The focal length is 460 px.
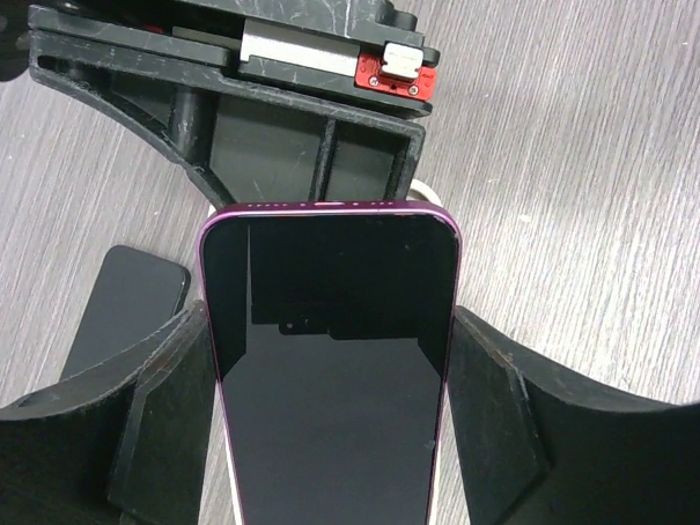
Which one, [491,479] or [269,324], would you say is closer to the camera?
[491,479]

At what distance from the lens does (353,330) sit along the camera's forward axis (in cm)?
12.3

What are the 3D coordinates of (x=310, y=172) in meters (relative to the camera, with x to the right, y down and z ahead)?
(-0.011, -0.026, 0.129)

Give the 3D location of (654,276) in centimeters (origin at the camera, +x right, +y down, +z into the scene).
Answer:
(16.5, 0.8, 24.6)

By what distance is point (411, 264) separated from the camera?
0.378ft

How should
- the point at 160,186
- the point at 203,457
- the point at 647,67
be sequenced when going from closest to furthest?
the point at 203,457 → the point at 647,67 → the point at 160,186

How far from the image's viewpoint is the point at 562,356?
25.2 cm

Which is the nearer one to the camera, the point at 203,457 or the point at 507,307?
the point at 203,457

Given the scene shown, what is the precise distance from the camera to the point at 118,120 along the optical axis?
0.113 meters

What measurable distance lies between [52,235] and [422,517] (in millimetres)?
342

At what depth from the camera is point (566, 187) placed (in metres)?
0.263

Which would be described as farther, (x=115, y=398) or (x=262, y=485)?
(x=262, y=485)

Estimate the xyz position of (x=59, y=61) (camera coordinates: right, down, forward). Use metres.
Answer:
(-0.072, -0.050, 0.110)

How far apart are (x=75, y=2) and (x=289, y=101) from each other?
5.3 cm

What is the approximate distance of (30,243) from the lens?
13.92 inches

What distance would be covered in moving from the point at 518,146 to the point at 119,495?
26.9 centimetres

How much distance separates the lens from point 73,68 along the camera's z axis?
112mm

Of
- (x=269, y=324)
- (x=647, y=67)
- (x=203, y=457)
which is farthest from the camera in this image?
(x=647, y=67)

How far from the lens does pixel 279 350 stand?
125 millimetres

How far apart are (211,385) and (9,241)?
353 millimetres

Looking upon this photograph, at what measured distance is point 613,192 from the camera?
0.257 m

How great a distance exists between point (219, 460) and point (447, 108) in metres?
0.247

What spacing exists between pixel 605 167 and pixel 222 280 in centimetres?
23.7
